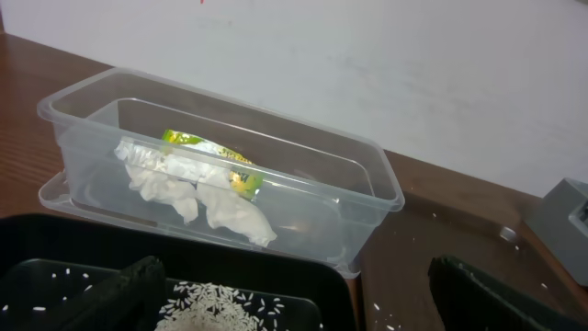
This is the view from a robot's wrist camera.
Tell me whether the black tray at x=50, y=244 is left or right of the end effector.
left
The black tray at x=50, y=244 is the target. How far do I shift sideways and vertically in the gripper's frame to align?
left: 192 millimetres, down: 84 millimetres
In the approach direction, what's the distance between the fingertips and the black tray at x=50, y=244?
about 109 millimetres
